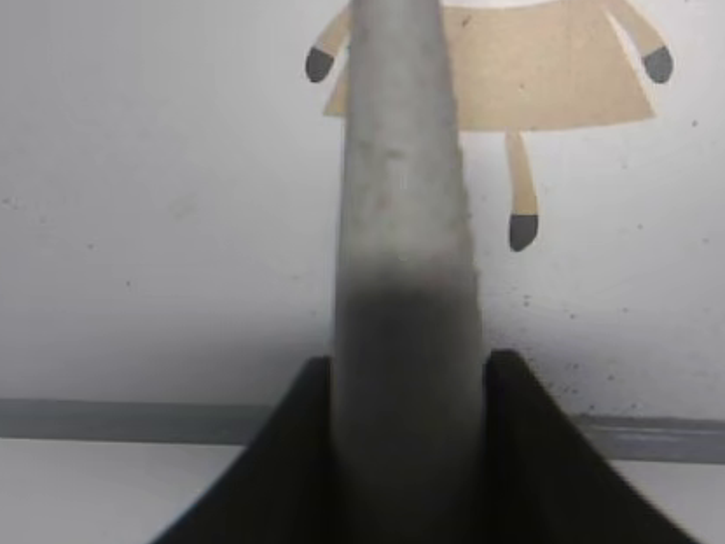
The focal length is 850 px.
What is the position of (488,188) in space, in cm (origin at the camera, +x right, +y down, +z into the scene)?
(2.4, -1.6, 16.0)

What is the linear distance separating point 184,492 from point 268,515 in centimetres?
10.9

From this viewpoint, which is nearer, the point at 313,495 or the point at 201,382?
the point at 313,495

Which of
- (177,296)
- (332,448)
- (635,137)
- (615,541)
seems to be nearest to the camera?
(615,541)

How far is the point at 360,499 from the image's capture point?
0.097 metres

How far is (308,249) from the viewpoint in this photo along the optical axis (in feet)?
0.551

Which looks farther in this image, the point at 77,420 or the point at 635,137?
the point at 77,420

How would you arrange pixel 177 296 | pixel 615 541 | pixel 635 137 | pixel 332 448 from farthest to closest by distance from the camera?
pixel 177 296 > pixel 635 137 > pixel 332 448 > pixel 615 541

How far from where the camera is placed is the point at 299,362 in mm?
171

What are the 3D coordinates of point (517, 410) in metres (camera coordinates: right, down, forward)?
(0.018, 0.016, 0.099)

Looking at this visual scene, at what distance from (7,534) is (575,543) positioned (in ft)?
0.505

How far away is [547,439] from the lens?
9.3 centimetres

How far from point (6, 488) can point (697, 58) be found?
165 millimetres

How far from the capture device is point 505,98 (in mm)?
158

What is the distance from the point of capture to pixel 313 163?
16.6cm

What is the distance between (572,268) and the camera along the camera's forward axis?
0.519ft

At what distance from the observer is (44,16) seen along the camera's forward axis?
0.574 feet

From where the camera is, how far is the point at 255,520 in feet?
0.264

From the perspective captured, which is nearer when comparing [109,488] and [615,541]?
[615,541]

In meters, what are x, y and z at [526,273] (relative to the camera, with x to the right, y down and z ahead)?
(0.031, 0.000, 0.160)

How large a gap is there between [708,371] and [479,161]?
2.26 inches

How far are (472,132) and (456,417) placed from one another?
0.076 meters

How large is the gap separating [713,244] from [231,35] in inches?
3.91
